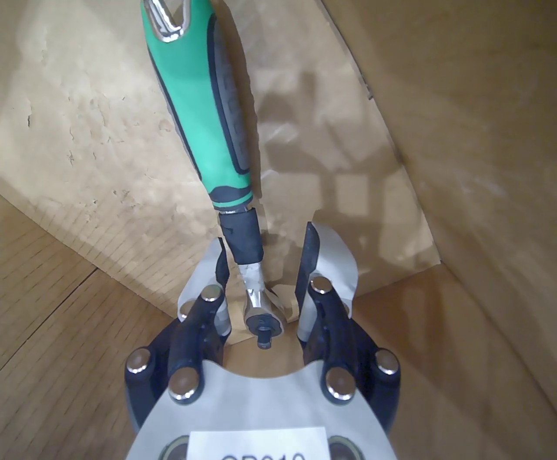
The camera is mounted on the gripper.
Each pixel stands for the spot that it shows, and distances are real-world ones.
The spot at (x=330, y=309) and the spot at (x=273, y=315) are 11.4 cm apart.
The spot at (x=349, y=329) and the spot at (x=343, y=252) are 3.6 cm apart.
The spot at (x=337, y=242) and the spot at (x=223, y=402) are 7.7 cm apart.
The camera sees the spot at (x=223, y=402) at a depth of 5.3 cm.
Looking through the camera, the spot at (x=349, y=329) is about 7.2 cm away.
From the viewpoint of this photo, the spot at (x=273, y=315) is 18.0 cm away.
